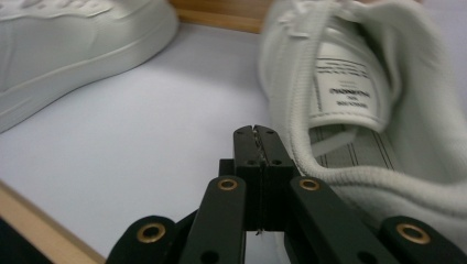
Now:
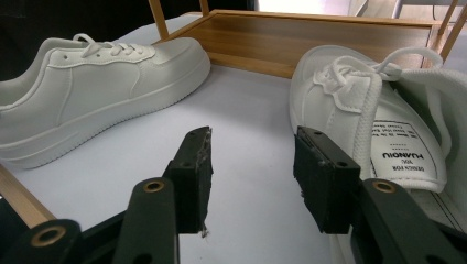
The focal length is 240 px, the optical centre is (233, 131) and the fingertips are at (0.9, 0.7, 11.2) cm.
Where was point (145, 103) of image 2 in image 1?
[108, 64]
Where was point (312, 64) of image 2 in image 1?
[278, 8]
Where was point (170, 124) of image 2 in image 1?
[136, 86]
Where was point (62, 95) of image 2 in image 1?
[2, 54]
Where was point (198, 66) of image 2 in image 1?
[164, 22]
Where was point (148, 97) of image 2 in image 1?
[109, 57]
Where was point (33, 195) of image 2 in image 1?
out of view
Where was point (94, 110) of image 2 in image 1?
[47, 72]
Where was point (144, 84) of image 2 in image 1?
[103, 41]
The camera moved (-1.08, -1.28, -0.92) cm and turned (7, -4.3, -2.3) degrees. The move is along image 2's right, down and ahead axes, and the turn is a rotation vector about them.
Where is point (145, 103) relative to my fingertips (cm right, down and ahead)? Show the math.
Match in image 1: (108, 64)
Lens distortion: small
Without the rotation = (108, 64) rotated by (-7, 4.3, 2.3) degrees = (135, 92)
Disparity in y = 92 − 103 = -11 px
Pixels from centre = 92 − 131 = -39 px
Depth = (focal length × move down − pixels from centre × move ahead) ÷ disparity = (240 × (-1.28) − (-39) × (-0.92)) ÷ (-11) = (-307.2 − 35.88) ÷ (-11) = -343.08 ÷ (-11) = 31.2 cm
Right of the camera = (x − centre x) × depth ÷ focal length = (145 − 233) × 31.2 ÷ 240 = -11.4 cm
Down from the camera = (y − centre y) × depth ÷ focal length = (103 − 131) × 31.2 ÷ 240 = -3.6 cm
From the fingertips = (right, down, depth) − fingertips = (-11.4, -3.6, 31.2) − (0.9, 0.7, 11.2) = (-12.3, -4.3, 20.0) cm
Is that point where the fingertips would close? no
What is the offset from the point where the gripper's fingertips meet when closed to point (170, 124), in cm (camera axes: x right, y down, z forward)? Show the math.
Match in image 1: (136, 86)
Lens distortion: small
Without the rotation = (136, 86) rotated by (-7, 4.3, 2.3) degrees = (159, 113)
Disparity in x = 159 − 170 = -11 px
Pixels from centre = 159 − 233 = -74 px
Depth = (focal length × move right − pixels from centre × move ahead) ÷ disparity = (240 × (-1.08) − (-74) × (-0.92)) ÷ (-11) = (-259.2 − 68.08) ÷ (-11) = -327.28 ÷ (-11) = 29.8 cm
Right of the camera = (x − centre x) × depth ÷ focal length = (170 − 233) × 29.8 ÷ 240 = -7.8 cm
Down from the camera = (y − centre y) × depth ÷ focal length = (124 − 131) × 29.8 ÷ 240 = -0.9 cm
From the fingertips = (right, down, depth) − fingertips = (-7.8, -0.9, 29.8) − (0.9, 0.7, 11.2) = (-8.7, -1.6, 18.6) cm
Is that point where the fingertips would close? no
